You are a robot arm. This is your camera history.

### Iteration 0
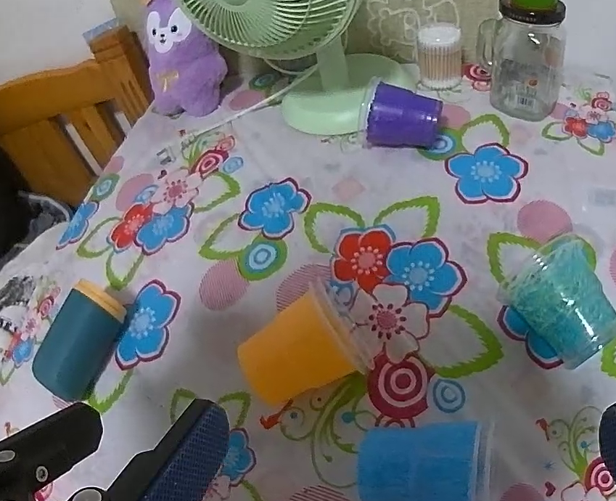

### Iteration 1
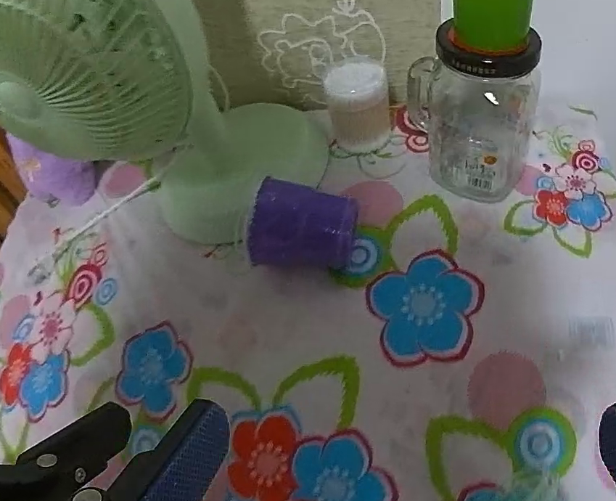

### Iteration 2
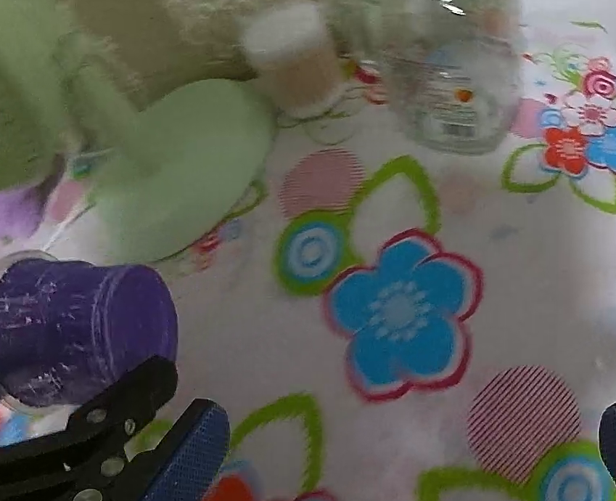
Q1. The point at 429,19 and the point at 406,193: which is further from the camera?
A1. point at 406,193

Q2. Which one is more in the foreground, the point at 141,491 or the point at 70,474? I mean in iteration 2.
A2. point at 141,491

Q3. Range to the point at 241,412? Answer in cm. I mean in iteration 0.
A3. 34.4

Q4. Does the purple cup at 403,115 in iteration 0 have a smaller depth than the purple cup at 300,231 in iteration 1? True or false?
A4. False.

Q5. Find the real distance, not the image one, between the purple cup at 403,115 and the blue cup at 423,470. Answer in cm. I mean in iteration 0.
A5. 34.5

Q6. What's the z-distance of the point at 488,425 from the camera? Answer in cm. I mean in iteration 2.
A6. 18.8

